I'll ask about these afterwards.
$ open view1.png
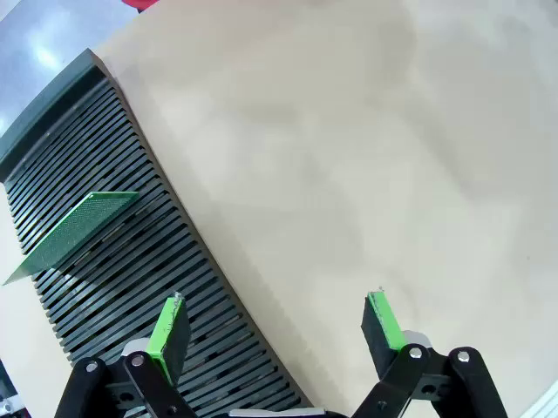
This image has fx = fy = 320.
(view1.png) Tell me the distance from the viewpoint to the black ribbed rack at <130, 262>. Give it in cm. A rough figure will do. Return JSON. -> {"value_cm": 24}
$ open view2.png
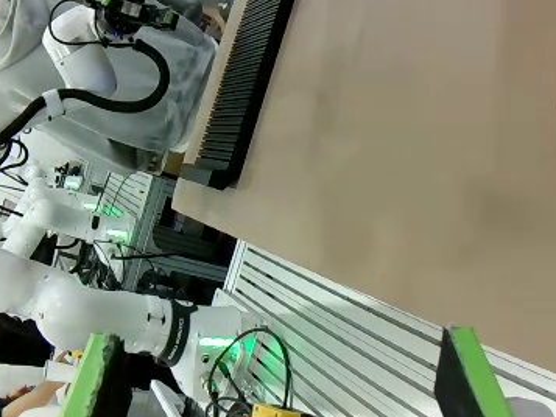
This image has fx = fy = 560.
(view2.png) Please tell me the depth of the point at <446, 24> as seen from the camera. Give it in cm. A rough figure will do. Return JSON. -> {"value_cm": 55}
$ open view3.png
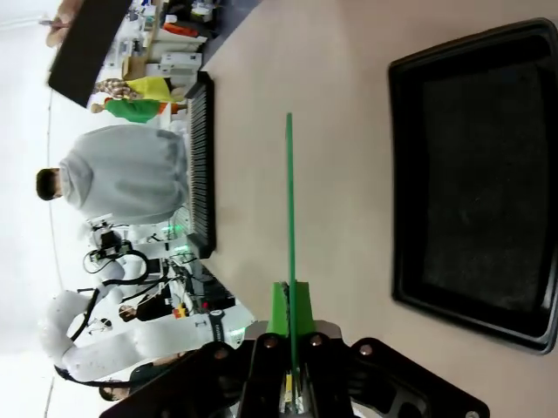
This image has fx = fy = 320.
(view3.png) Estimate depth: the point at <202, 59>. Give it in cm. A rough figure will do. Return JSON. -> {"value_cm": 442}
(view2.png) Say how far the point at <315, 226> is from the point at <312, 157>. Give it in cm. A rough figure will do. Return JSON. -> {"value_cm": 10}
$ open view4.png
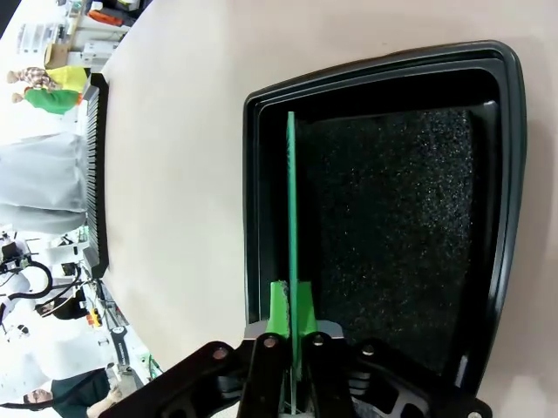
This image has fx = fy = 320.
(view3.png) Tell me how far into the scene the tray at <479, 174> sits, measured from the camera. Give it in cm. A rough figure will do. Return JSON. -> {"value_cm": 18}
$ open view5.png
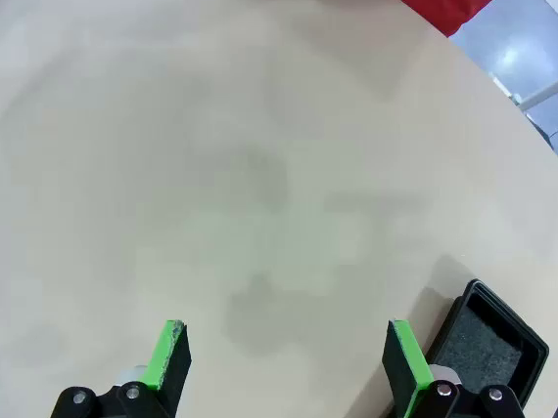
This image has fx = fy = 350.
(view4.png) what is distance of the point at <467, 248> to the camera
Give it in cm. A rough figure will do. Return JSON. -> {"value_cm": 10}
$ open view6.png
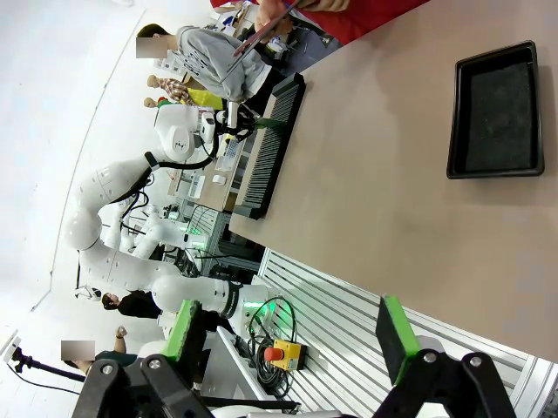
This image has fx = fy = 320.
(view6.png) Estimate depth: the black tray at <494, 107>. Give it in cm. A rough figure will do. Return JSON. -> {"value_cm": 33}
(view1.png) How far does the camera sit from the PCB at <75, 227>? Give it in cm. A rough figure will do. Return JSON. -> {"value_cm": 20}
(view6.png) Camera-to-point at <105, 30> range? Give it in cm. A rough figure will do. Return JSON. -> {"value_cm": 405}
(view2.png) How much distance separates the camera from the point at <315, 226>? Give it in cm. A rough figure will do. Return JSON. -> {"value_cm": 68}
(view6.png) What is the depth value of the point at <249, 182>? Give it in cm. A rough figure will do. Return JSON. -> {"value_cm": 107}
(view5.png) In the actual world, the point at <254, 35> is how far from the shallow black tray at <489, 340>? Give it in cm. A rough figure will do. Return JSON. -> {"value_cm": 34}
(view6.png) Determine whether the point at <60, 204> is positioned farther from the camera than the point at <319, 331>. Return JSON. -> {"value": true}
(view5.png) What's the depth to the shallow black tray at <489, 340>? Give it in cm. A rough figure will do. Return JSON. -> {"value_cm": 25}
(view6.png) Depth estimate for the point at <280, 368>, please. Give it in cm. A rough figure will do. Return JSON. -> {"value_cm": 87}
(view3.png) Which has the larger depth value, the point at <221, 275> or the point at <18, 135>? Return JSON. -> {"value": "point at <18, 135>"}
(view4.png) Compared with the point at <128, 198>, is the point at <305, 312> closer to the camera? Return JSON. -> {"value": true}
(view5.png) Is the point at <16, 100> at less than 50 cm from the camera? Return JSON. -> {"value": true}
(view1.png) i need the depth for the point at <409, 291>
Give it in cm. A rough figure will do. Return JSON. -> {"value_cm": 23}
